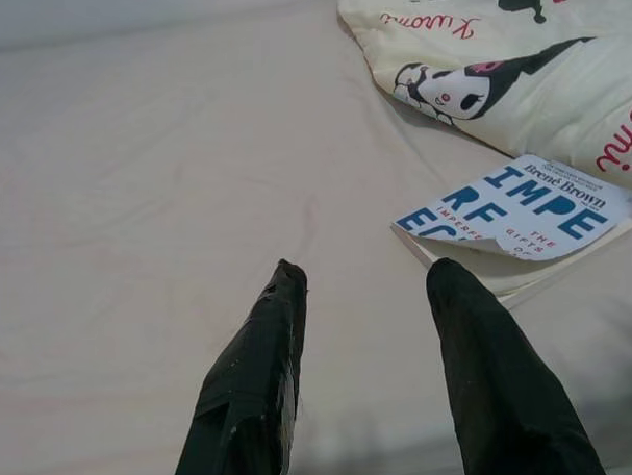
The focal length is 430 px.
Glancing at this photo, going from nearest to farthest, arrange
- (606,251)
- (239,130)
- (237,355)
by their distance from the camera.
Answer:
(237,355) → (606,251) → (239,130)

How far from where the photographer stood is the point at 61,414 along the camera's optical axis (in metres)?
0.389

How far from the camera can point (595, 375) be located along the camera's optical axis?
34.8 cm

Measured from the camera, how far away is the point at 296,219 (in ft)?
1.629

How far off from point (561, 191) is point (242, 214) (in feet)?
1.163

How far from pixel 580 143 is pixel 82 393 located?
1.830 ft

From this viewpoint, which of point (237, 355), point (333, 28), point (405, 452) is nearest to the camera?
point (237, 355)

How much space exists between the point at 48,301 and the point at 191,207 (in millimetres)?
185

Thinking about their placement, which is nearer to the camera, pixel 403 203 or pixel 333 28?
pixel 403 203

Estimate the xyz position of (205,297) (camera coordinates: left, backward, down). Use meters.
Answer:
(0.115, -0.446, 0.063)

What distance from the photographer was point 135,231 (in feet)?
1.694

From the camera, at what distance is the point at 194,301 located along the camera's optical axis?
44.5 cm

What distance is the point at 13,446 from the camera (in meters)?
0.377

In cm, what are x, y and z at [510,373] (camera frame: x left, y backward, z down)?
(-3.0, -6.6, 2.1)

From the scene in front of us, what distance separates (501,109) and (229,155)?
0.347 meters

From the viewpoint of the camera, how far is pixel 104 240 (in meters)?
0.513

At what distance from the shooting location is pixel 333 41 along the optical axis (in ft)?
2.490

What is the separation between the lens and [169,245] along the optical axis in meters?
0.497

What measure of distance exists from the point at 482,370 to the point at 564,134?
47.7 cm

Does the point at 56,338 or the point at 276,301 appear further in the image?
the point at 56,338

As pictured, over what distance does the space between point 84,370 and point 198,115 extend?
410 millimetres

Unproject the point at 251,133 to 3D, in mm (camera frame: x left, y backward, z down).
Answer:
(93, -613, -148)

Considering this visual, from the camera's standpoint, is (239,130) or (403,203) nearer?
(403,203)
